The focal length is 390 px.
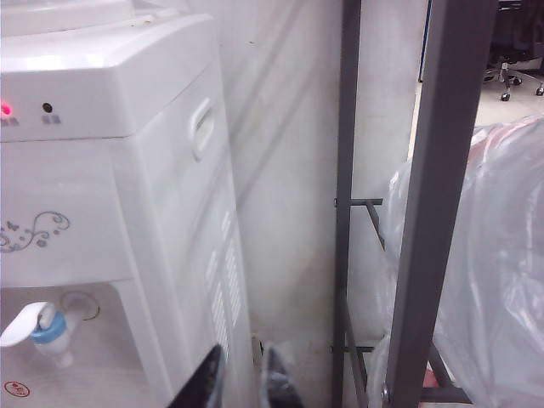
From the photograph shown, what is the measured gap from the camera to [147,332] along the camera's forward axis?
0.298m

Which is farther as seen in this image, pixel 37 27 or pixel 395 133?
pixel 395 133

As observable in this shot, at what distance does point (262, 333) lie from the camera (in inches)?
28.56

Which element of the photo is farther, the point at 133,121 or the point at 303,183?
the point at 303,183

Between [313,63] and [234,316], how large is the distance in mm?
362

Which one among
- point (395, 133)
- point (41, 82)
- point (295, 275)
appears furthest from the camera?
point (295, 275)

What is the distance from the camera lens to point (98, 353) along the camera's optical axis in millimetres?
345

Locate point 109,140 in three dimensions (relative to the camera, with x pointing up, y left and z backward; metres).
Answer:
(0.035, 0.095, -0.221)

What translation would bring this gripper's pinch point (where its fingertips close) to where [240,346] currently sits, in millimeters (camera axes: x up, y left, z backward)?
(-187, 49, -510)

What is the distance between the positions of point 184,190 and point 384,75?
31.3 cm

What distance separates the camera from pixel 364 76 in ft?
1.618

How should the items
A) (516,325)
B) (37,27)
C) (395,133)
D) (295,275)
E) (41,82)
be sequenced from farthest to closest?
(295,275) > (395,133) > (516,325) > (37,27) > (41,82)

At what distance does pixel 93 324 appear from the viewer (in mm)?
318

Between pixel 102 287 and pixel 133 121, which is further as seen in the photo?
pixel 102 287

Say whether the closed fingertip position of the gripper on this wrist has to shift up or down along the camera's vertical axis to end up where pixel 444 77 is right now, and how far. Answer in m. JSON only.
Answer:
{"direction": "up", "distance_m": 0.102}

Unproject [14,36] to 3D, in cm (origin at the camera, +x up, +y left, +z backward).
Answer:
(11.3, 17.9, -26.4)

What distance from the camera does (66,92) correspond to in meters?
0.208

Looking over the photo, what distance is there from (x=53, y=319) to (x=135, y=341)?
0.061 metres

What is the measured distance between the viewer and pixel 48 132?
218mm

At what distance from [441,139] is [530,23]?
8.595 ft

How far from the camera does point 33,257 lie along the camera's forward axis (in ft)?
0.855

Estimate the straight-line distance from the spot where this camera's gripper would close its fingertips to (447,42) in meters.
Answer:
0.177

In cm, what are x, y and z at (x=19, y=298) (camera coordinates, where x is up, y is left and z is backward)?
(-7.1, 19.0, -28.6)

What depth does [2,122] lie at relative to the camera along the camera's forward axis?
21.6cm

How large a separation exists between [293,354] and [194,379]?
715 mm

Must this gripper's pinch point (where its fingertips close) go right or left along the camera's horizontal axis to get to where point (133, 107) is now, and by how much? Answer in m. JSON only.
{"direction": "left", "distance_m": 0.073}

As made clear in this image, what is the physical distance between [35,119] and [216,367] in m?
0.194
